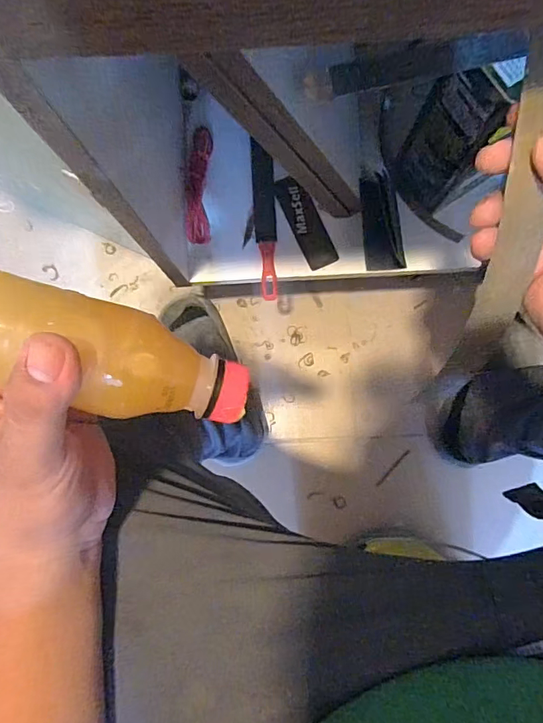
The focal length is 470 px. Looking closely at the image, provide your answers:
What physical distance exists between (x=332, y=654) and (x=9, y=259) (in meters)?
0.830

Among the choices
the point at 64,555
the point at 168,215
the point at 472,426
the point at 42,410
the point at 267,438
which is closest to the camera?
the point at 42,410

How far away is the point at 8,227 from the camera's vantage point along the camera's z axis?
2.763ft

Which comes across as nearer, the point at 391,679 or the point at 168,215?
the point at 391,679

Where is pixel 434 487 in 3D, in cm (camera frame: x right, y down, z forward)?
(25.9, 20.1, 74.1)

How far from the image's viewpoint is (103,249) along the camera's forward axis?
0.830m

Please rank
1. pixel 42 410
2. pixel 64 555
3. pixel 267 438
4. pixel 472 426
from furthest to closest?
pixel 267 438 → pixel 472 426 → pixel 64 555 → pixel 42 410

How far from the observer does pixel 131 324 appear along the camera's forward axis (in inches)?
7.89

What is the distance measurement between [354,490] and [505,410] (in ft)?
0.874

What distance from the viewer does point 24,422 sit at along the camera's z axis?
0.178m

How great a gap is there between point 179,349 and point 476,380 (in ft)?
1.829

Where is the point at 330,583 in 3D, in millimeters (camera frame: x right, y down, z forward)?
(37, 139, 292)

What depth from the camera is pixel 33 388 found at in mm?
175

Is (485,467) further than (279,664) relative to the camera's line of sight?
Yes

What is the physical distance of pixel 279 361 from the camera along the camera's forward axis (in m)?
0.786

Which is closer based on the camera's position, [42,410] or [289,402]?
[42,410]

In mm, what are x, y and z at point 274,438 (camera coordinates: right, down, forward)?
(5, 127, 765)

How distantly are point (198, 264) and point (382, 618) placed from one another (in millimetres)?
484

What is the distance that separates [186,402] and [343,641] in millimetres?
182

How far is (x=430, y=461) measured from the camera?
29.50 inches

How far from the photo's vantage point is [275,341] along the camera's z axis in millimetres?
790

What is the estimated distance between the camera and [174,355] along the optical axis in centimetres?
20.8

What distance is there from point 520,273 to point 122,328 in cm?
21.9
